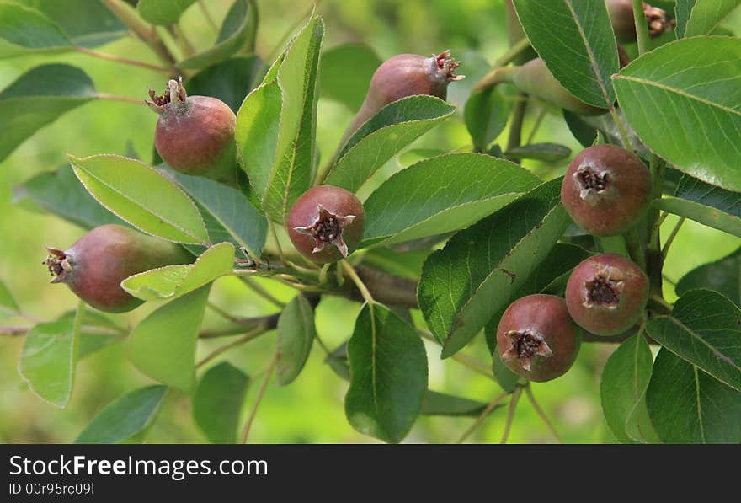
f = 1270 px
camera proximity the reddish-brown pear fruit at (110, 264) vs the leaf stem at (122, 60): reddish-brown pear fruit
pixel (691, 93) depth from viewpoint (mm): 279
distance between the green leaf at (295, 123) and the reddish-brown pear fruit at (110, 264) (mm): 58
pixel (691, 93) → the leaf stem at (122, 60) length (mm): 194
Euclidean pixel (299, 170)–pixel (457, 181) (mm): 38
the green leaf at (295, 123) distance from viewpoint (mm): 292
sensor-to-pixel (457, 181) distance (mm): 299
